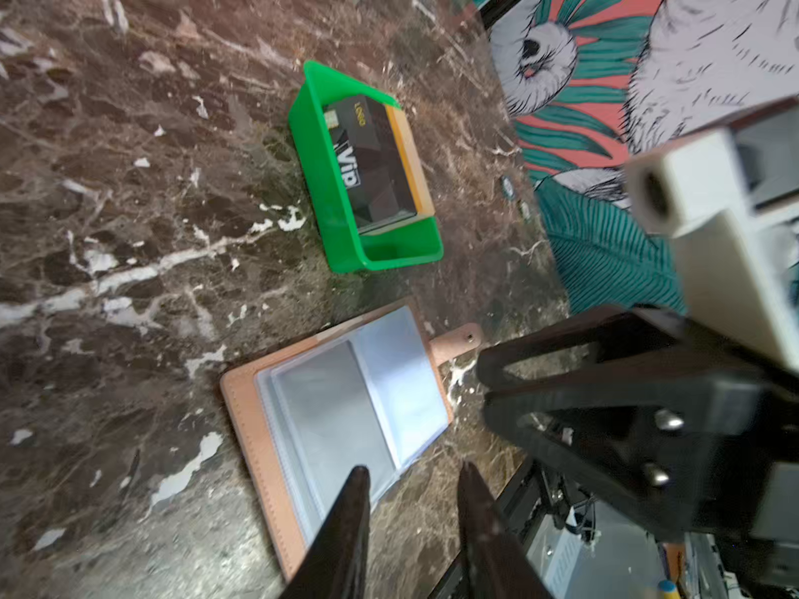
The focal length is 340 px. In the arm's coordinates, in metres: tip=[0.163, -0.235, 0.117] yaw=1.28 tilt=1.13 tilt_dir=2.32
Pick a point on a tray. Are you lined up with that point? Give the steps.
Tray: pixel (327, 208)
Spot straight below the gripper: (238, 473)
Gap right in the picture ≈ 0.019 m
Gap up in the picture ≈ 0.143 m
Picture right, in the arm's axes = (cos(yaw), sin(yaw)) = (cos(1.28), sin(1.28)) = (0.287, 0.958)
Picture up, in the arm's axes = (-sin(yaw), cos(yaw)) = (-0.958, 0.287)
Move = gap right × picture right + gap up × picture up = 0.019 × (0.287, 0.958) + 0.143 × (-0.958, 0.287) = (-0.132, 0.059) m
New position = tip + move = (0.163, -0.235) + (-0.132, 0.059) = (0.031, -0.176) m
Length of the move = √((-0.132)² + 0.059²) = 0.145 m
Lined up (within 0.02 m)? 0.145 ≥ 0.02, so no
